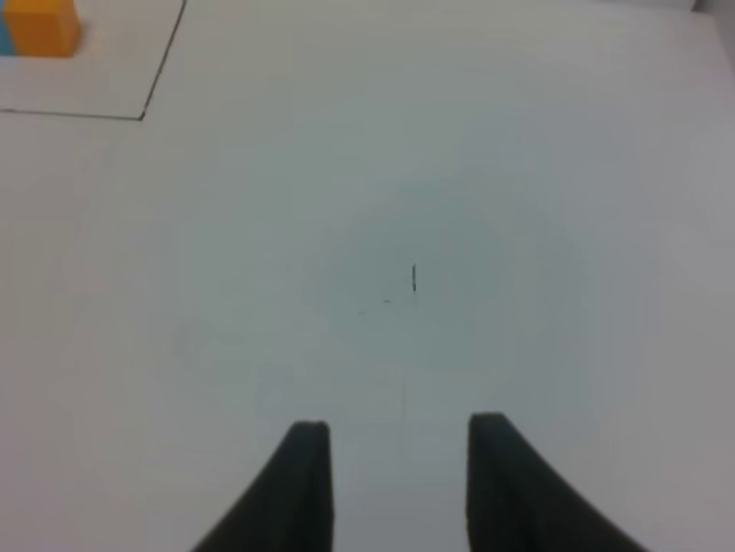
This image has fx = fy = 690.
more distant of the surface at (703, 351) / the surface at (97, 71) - the surface at (97, 71)
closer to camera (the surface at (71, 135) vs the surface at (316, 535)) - the surface at (316, 535)
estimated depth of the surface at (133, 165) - 0.475 m
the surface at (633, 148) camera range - 0.528 m
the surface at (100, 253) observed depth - 0.429 m
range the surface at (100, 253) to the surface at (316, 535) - 0.370 m
